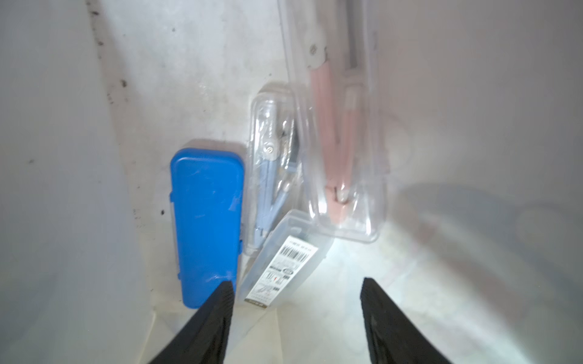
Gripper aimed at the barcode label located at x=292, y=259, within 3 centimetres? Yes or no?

no

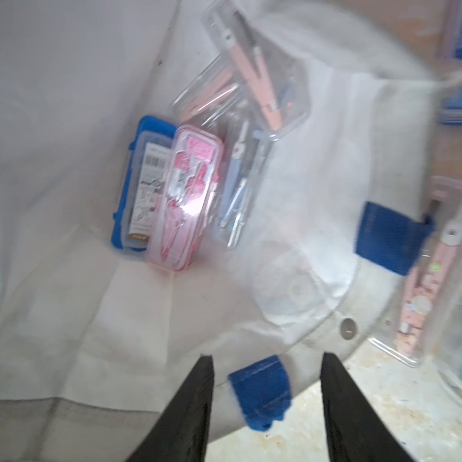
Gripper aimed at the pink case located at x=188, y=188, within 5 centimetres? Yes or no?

no

